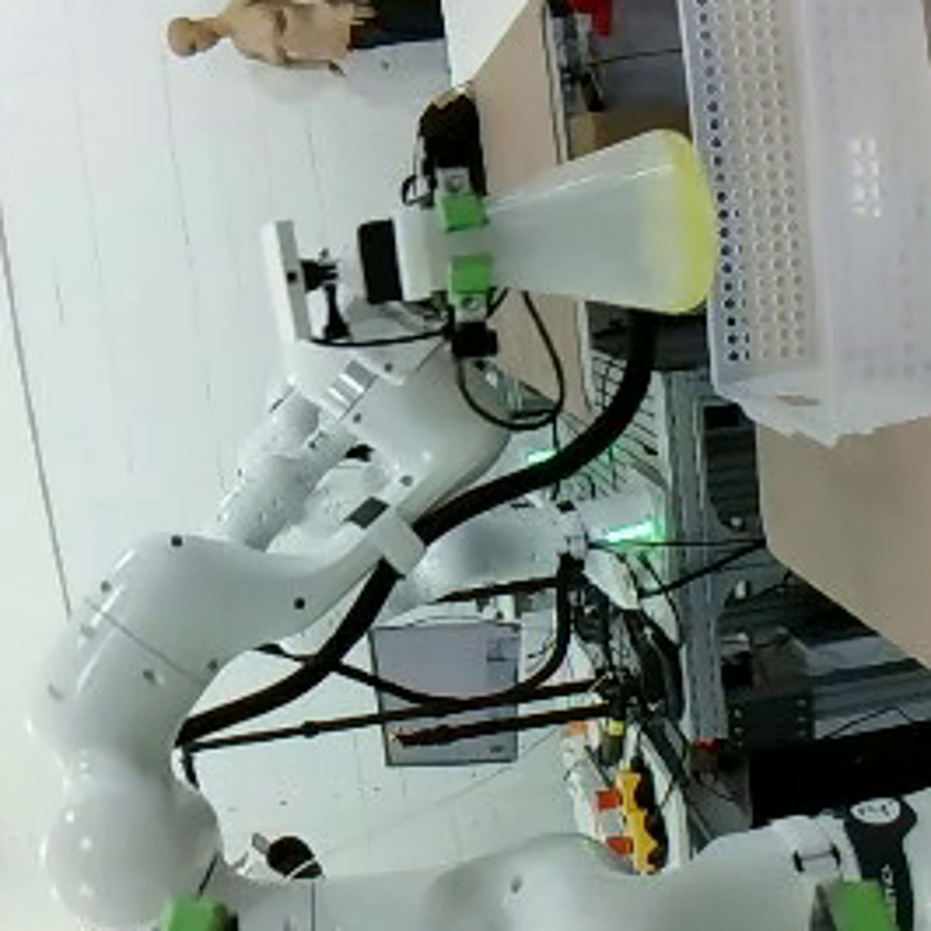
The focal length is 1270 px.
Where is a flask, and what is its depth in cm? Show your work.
Pixel: (596, 225)
Endpoints: (488, 222), (708, 222)
Size in pixels = 708 - 488 = 220 px
True size ≈ 12.0 cm
Depth = focal length * true size / size in pixels = 1270 * 12.0 / 220 = 69.3 cm
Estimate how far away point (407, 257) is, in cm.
68.9
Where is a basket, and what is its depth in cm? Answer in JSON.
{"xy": [820, 159], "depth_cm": 59.7}
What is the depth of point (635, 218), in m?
0.651
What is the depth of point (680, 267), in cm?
66.0
